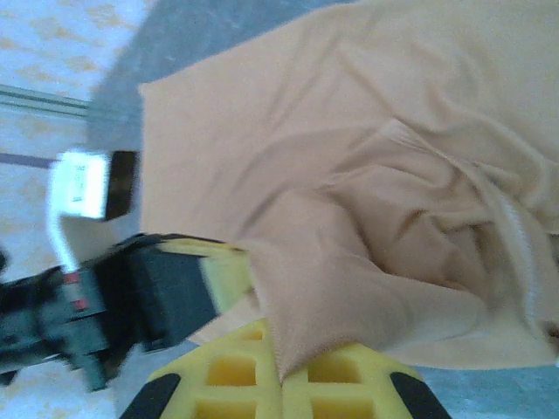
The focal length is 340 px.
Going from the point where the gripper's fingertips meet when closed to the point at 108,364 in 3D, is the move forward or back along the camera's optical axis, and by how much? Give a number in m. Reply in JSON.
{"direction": "forward", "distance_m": 0.090}

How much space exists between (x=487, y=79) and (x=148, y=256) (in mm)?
222

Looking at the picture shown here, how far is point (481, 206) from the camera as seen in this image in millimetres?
195

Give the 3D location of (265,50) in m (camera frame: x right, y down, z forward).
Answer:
(-0.017, -0.153, 0.331)

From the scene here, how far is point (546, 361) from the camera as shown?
0.181m

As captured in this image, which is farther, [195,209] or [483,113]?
[195,209]

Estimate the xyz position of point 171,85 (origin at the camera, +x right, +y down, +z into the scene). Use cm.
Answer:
(-15.1, -16.5, 46.1)

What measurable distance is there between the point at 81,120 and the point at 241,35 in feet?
1.909

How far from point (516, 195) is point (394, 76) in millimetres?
113

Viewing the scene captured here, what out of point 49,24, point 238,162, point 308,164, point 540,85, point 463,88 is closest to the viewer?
point 540,85

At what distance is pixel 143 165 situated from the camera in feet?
1.728

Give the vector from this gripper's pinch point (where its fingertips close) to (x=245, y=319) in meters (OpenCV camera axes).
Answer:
(-0.037, 0.076, 0.243)

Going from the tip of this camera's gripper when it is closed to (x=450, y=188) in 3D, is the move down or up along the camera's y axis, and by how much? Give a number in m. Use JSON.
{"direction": "up", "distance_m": 0.047}

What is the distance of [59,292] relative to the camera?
0.189m

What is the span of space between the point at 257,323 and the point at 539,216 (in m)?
0.173

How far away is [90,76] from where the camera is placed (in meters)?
0.678

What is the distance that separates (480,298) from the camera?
19.2 centimetres

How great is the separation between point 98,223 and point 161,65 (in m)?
0.348

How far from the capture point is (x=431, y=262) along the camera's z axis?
205 millimetres

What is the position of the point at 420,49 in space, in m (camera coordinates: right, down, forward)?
(0.092, -0.105, 0.227)

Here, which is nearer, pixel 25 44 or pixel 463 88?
pixel 463 88

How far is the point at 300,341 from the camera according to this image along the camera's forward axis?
0.075m

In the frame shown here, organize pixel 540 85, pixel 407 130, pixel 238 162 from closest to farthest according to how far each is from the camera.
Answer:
pixel 540 85, pixel 407 130, pixel 238 162

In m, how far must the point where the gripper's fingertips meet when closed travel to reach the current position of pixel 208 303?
0.114

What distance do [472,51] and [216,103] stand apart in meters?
0.268

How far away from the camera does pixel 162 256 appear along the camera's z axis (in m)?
0.195

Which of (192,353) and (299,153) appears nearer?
(192,353)
